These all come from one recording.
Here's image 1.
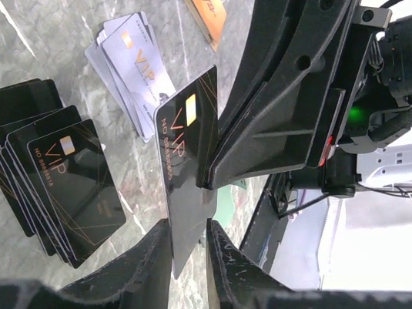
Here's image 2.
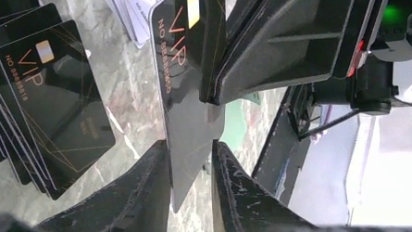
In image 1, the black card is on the left.
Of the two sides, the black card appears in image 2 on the left.
